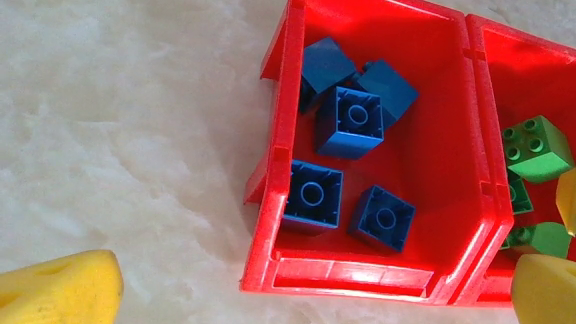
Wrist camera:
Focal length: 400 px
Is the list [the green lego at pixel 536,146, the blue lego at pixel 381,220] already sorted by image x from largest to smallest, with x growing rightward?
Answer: yes
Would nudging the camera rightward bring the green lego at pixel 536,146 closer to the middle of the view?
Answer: yes
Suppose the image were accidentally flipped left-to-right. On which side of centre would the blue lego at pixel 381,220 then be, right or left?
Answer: left
